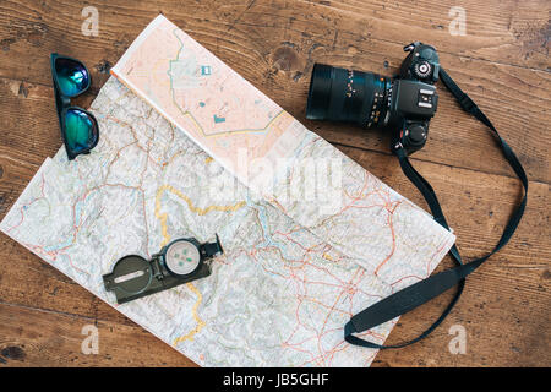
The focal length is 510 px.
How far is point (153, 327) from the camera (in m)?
0.717
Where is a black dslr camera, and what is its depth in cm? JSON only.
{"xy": [381, 97], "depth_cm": 68.8}
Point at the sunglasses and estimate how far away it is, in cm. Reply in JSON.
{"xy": [72, 115], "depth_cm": 70.2}
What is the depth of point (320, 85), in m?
0.679
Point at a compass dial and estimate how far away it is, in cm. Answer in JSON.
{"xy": [183, 257], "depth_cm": 70.9}
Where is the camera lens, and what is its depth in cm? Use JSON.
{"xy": [348, 96], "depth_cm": 68.1}
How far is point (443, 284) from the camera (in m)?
0.729
